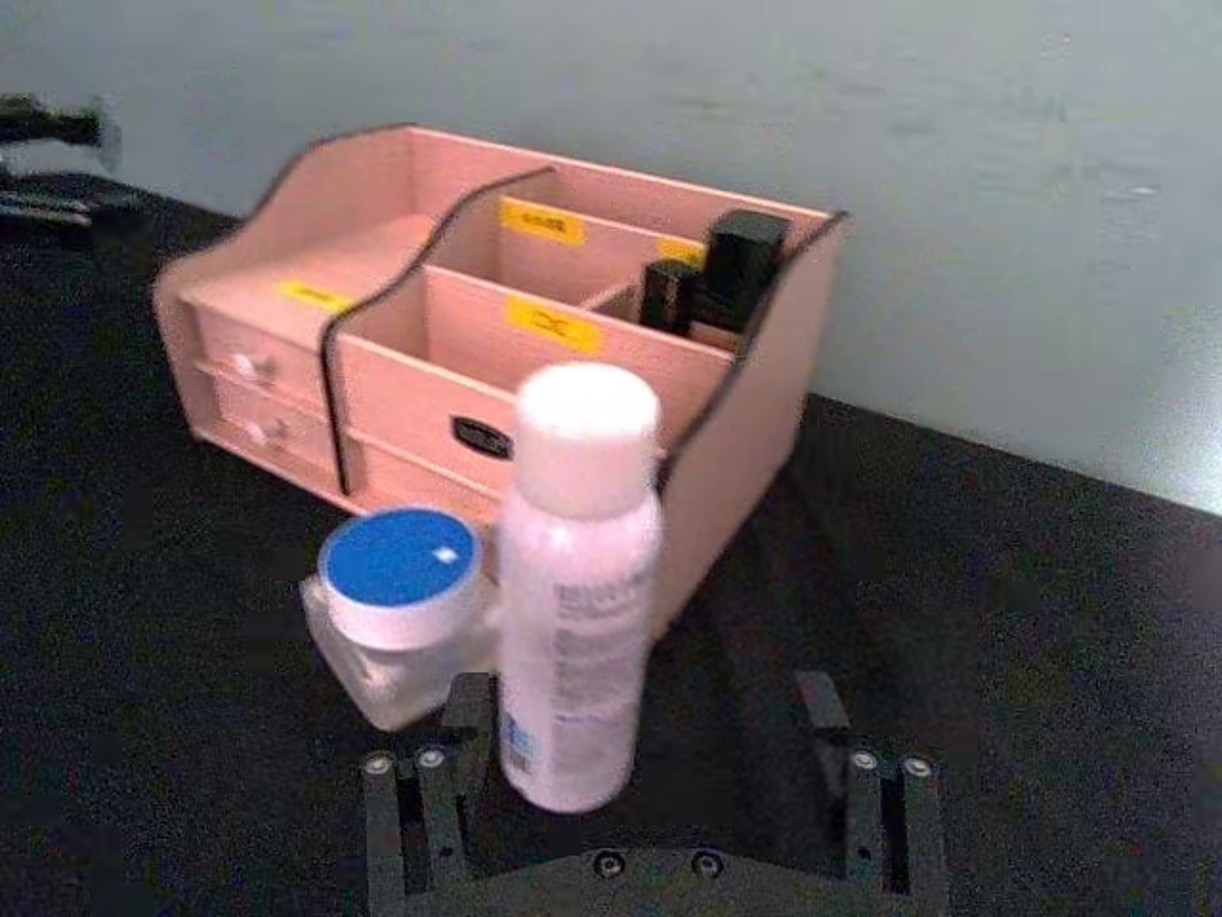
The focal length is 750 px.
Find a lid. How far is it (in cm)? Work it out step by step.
Pixel: (396, 568)
Edge pixels: (323, 579), (478, 579)
Size in pixels = 478 - 323 = 155 px
Actual size ≈ 5.1 cm
Distance = focal length × actual size / size in pixels = 750 × 5.1 / 155 = 24.7 cm
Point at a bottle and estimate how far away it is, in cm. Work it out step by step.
Pixel: (583, 514)
Edge pixels: (501, 588), (652, 588)
Size in pixels = 652 - 501 = 151 px
Actual size ≈ 4.0 cm
Distance = focal length × actual size / size in pixels = 750 × 4.0 / 151 = 19.9 cm
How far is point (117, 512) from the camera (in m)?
0.352
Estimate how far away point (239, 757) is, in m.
0.254
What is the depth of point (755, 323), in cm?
28.9
